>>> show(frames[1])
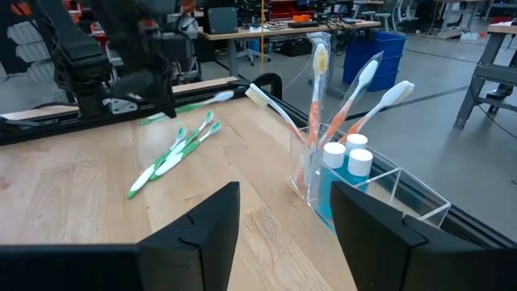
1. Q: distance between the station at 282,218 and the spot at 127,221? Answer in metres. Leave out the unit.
0.19
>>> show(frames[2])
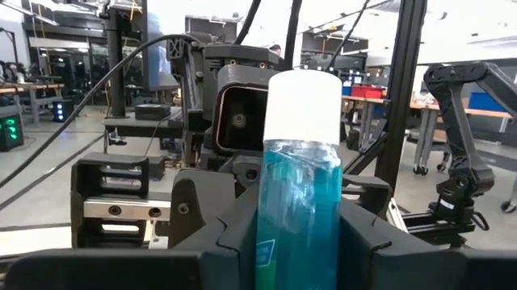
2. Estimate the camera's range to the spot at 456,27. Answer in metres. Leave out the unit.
4.17
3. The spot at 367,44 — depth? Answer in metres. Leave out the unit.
4.19
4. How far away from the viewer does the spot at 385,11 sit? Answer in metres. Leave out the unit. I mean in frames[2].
3.94
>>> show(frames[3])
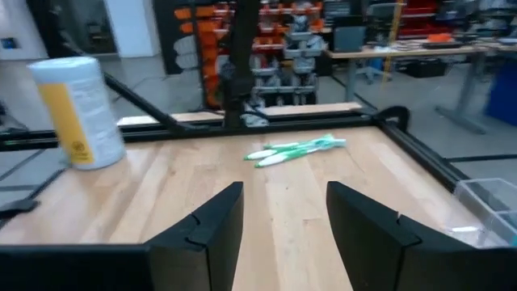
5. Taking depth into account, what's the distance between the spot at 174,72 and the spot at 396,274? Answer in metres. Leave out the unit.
4.82
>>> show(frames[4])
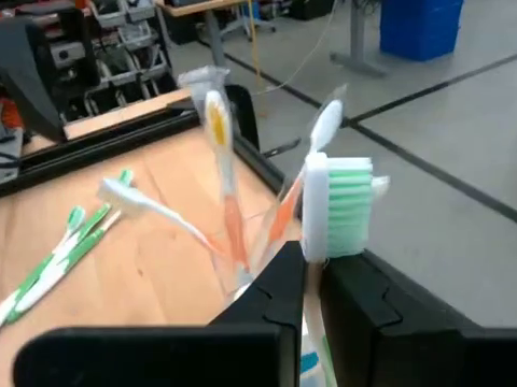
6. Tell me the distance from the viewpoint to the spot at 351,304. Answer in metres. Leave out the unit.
0.07
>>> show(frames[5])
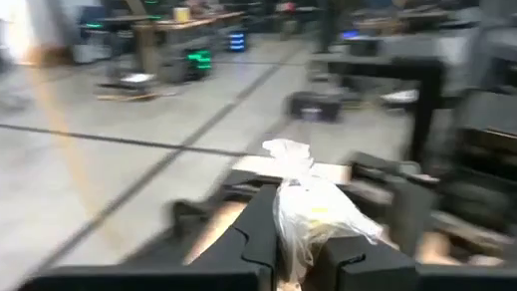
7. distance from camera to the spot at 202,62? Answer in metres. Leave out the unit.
4.77
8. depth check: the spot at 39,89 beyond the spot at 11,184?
Yes.
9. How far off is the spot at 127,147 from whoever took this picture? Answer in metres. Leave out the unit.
2.77
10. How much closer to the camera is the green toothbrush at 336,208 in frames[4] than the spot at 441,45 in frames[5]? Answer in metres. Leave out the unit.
0.94
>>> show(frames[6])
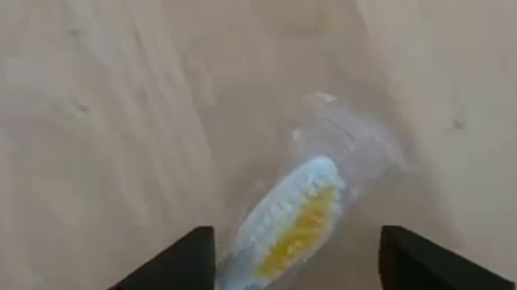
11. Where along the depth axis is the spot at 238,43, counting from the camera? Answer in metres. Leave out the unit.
0.12
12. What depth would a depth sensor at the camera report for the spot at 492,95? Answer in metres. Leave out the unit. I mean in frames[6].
0.12
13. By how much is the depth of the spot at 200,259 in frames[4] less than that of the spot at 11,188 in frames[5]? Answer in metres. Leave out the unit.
1.86
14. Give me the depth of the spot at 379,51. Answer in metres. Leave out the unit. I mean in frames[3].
2.10
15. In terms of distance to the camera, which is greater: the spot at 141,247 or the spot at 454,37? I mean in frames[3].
spot at 454,37
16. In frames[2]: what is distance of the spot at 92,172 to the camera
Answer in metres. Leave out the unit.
0.14
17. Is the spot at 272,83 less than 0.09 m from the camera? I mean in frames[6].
No.
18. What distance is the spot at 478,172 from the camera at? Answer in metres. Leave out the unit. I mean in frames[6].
0.12
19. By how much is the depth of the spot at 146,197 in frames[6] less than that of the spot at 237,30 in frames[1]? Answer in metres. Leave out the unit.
2.06
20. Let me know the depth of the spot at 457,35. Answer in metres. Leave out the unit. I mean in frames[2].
4.19
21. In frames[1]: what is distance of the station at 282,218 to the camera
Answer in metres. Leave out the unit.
0.32
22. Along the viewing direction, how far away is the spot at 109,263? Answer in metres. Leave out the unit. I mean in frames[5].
1.57
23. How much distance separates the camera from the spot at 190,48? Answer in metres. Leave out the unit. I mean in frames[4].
3.62
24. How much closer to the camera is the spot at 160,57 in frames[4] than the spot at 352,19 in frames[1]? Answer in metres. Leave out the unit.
0.77
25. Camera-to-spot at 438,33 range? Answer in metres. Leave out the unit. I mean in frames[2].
4.29
